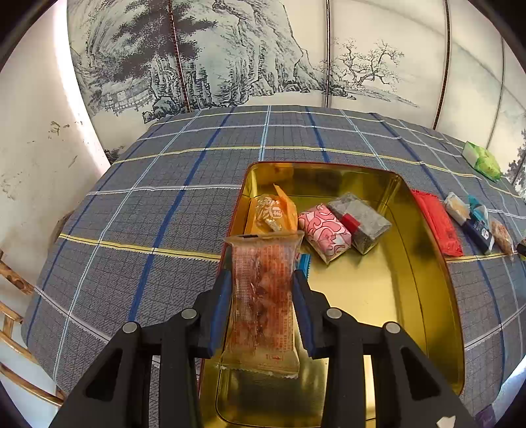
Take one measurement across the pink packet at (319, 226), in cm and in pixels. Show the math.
Physical size ≈ 5.3 cm
Opposite edges: (306, 210), (342, 253)
Size in pixels = sqrt((342 - 306)^2 + (253 - 210)^2) = 56 px
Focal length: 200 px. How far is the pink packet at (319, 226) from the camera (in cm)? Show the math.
Depth = focal length * physical size / size in pixels = 200 * 5.3 / 56 = 18.9 cm
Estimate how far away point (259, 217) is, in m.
0.190
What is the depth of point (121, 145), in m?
0.700
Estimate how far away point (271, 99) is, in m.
0.609
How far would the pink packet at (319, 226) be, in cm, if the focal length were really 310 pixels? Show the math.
Depth = focal length * physical size / size in pixels = 310 * 5.3 / 56 = 29.3 cm
